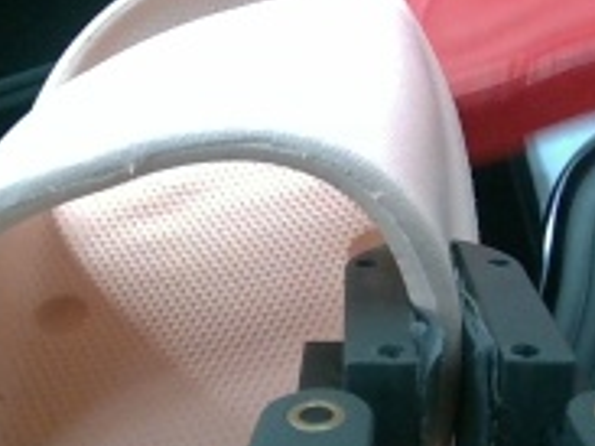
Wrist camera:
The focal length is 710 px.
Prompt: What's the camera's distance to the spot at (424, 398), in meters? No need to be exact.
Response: 0.08

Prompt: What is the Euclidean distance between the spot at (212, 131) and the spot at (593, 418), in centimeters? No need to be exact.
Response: 5

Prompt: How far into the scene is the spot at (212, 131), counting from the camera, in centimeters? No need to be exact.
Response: 8

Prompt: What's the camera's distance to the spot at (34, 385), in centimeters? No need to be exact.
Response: 14

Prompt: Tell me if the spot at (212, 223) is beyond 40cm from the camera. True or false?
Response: false

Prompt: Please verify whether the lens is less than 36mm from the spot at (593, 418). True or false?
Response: false

